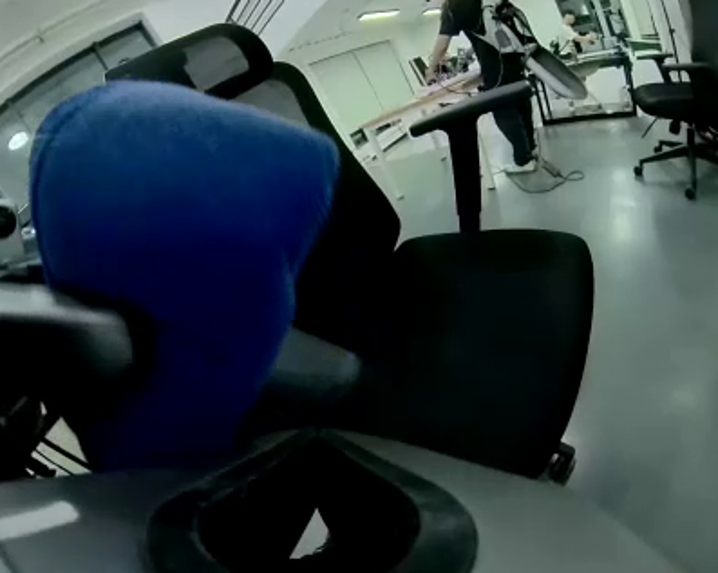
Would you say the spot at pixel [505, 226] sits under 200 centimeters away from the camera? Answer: yes
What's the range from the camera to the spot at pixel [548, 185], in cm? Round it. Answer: 159 centimeters
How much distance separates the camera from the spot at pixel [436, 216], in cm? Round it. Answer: 199 centimeters
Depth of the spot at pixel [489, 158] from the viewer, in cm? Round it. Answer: 238 centimeters
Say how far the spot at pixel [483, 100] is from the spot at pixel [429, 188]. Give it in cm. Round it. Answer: 212 centimeters
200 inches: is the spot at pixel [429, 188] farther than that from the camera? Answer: no
